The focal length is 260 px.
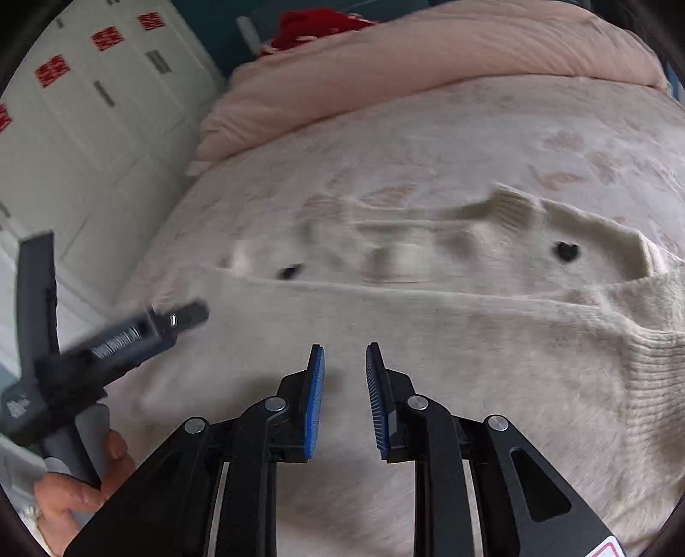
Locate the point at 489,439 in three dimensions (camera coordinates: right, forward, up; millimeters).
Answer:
(42, 60, -44)

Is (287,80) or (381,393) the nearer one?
(381,393)

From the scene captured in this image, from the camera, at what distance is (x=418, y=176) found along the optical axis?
258 mm

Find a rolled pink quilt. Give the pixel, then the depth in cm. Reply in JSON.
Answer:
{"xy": [407, 69], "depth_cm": 38.4}

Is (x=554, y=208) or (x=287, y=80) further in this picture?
(x=287, y=80)

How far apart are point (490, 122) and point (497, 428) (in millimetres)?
374

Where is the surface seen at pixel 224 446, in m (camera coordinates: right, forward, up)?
(-0.037, 0.064, -0.048)

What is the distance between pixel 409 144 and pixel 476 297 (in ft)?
0.794

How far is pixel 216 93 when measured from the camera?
119.4 centimetres

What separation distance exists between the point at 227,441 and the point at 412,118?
0.454 meters

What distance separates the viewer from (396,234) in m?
0.224

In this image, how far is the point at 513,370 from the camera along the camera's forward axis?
12.6 centimetres

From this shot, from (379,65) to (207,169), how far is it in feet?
1.820

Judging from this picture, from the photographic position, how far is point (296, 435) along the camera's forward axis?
0.230 ft

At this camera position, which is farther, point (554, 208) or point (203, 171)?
point (203, 171)

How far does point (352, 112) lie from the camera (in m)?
0.470

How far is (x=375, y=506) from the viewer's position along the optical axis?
0.366 ft

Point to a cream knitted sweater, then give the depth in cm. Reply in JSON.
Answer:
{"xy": [428, 325], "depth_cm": 16.7}

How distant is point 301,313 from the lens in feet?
0.711
